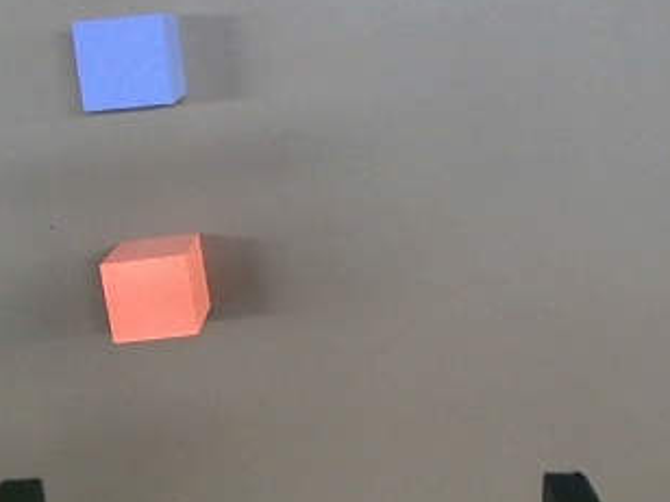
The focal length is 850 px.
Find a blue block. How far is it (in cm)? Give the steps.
Pixel: (125, 55)
Endpoints: (78, 67), (182, 57)
Apparent span = sqrt((182 - 78)^2 + (67 - 57)^2) = 104 px
Real span: about 6.8 cm
Depth = focal length * real span / apparent span = 850 * 6.8 / 104 = 55.6 cm
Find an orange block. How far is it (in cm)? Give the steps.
Pixel: (155, 277)
Endpoints: (105, 295), (205, 282)
Apparent span = sqrt((205 - 105)^2 + (295 - 282)^2) = 101 px
Real span: about 6.9 cm
Depth = focal length * real span / apparent span = 850 * 6.9 / 101 = 58.1 cm
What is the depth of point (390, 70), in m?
0.62
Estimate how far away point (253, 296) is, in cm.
65.4
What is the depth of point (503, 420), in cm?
67.9
